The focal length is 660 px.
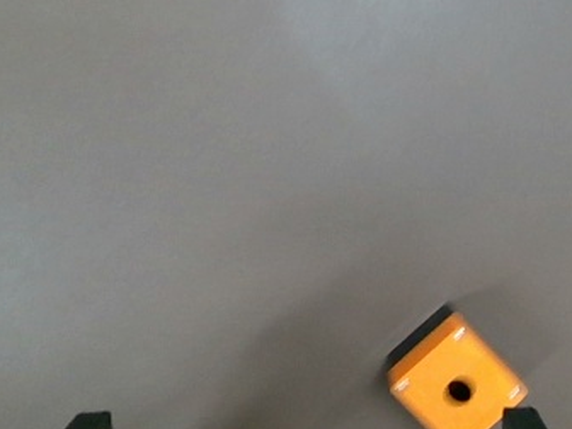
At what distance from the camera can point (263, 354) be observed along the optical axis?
1.887ft

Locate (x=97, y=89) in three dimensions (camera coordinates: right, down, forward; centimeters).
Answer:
(-15.2, -10.2, 54.8)

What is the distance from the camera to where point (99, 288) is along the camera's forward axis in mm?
577

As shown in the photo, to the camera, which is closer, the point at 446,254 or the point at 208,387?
the point at 446,254

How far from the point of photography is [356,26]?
52.0 cm

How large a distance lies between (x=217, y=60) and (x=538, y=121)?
267 millimetres

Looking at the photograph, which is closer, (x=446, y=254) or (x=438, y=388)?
(x=438, y=388)

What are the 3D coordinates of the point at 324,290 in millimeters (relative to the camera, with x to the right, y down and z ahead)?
(33, 63, 560)

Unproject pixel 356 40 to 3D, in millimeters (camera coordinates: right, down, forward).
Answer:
(57, -141, 522)

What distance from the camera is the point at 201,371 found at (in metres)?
0.583

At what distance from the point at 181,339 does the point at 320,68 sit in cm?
25.8

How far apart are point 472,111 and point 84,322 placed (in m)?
0.372

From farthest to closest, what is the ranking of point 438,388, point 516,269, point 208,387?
point 208,387 → point 516,269 → point 438,388

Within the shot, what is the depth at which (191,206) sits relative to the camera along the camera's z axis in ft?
1.831

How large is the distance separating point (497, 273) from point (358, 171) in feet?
0.481

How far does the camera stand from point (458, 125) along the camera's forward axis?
20.72 inches

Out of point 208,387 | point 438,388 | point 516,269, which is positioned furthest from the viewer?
point 208,387

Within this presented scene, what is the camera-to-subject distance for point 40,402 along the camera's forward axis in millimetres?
600

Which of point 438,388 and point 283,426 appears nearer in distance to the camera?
point 438,388

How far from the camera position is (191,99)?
0.542 metres

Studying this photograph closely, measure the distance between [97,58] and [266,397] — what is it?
0.317 meters

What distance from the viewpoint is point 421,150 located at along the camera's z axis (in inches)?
20.97

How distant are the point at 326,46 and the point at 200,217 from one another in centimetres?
17.5
